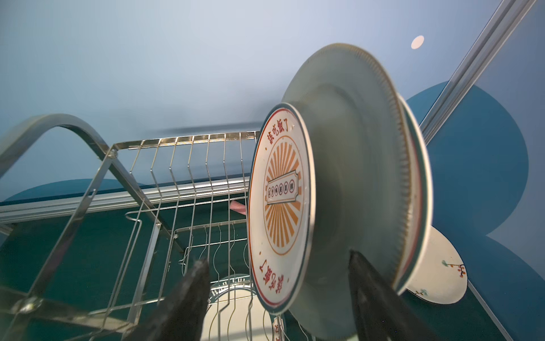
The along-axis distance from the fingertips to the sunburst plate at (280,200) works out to eight centimetres.
